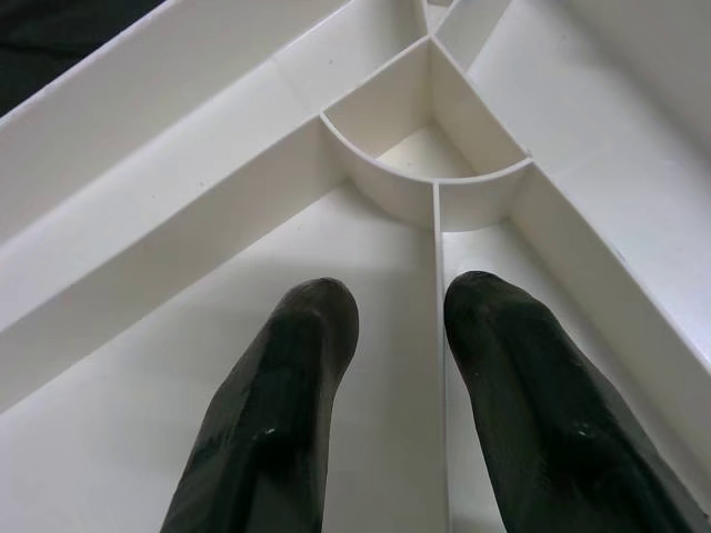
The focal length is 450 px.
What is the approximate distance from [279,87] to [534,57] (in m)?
0.083

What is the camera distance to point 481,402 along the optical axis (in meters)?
0.077

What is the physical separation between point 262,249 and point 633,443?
0.109m

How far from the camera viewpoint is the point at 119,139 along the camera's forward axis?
0.153 meters

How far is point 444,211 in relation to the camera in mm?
117

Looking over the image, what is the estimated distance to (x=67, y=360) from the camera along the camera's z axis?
14.4 cm

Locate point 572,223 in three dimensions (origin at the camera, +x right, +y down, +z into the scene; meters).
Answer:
(0.048, -0.010, 0.102)

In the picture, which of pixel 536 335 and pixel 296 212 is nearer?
pixel 536 335

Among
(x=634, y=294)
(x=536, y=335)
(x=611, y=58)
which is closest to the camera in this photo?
(x=536, y=335)

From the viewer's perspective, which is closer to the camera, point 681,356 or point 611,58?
point 681,356

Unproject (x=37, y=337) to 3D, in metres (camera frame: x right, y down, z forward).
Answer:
(-0.095, 0.021, 0.133)

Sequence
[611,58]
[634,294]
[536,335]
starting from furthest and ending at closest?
1. [611,58]
2. [634,294]
3. [536,335]

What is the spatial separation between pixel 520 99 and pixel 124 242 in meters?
0.133

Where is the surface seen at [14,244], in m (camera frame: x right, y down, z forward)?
(-0.121, -0.007, 0.157)

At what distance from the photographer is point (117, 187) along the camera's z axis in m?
0.157

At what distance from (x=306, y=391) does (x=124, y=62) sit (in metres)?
0.123

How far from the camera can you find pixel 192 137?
15.7 centimetres

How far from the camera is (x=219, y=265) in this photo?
0.142 metres

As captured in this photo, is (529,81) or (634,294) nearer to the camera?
(634,294)

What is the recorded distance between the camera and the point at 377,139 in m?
0.135

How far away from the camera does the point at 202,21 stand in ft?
0.446

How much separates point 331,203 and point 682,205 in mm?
96

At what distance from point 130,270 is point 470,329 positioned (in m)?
0.100
